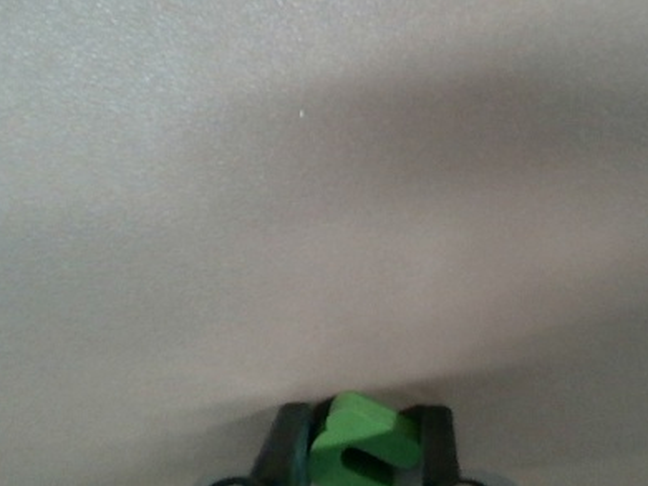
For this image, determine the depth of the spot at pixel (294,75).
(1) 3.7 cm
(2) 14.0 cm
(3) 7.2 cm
2
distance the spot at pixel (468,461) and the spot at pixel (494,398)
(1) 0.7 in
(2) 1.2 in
1
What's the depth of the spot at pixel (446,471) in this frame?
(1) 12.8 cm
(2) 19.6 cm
1
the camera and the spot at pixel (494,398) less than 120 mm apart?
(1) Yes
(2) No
2
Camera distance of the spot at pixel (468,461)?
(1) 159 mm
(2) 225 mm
1
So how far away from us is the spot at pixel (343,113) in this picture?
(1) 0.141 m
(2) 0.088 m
1
